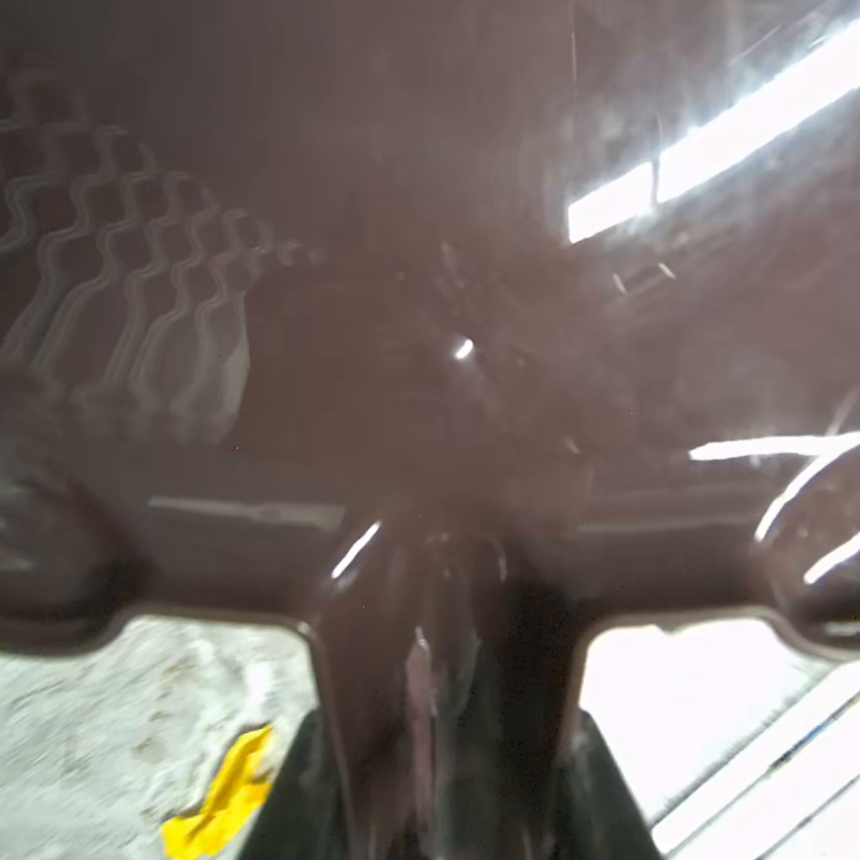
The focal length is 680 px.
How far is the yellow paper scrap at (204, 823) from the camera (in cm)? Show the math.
Actual span ≈ 7.1 cm
Edge pixels: (174, 859), (259, 760)
Apparent span = sqrt((259 - 174)^2 + (859 - 760)^2) = 130 px
Depth = focal length * actual span / apparent span = 680 * 7.1 / 130 = 37.1 cm
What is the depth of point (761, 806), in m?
0.353
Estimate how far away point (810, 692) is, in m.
0.353
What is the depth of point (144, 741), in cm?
37.8
